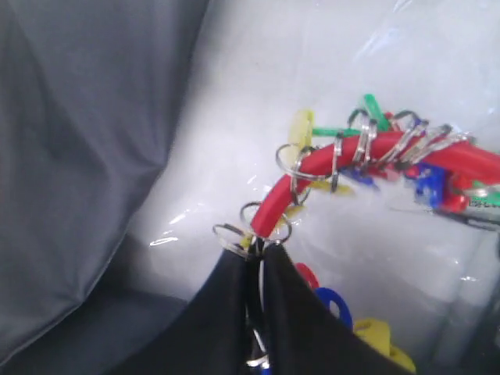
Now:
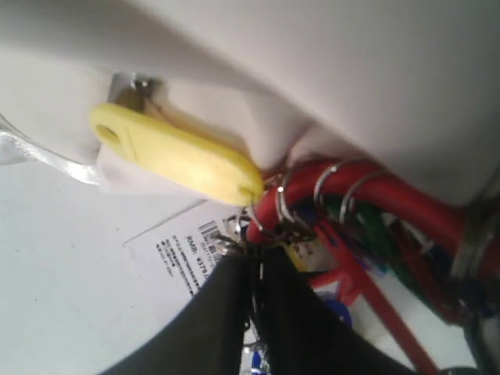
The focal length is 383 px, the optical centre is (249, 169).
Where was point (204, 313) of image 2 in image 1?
on the gripper
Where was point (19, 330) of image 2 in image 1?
out of view
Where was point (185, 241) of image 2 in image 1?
out of view
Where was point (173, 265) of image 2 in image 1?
out of view
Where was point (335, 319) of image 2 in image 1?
on the gripper
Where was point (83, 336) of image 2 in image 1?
out of view
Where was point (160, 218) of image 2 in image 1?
out of view
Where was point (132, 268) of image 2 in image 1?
out of view
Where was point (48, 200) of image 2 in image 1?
out of view
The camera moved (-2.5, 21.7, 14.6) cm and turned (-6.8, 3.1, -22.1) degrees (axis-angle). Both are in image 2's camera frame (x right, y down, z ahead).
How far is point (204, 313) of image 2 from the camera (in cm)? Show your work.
Match in image 1: it moves with the camera, so can't triangulate
Depth ~ 7.8 cm
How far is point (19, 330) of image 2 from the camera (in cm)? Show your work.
Match in image 1: out of view, so can't triangulate
Depth ~ 18.9 cm
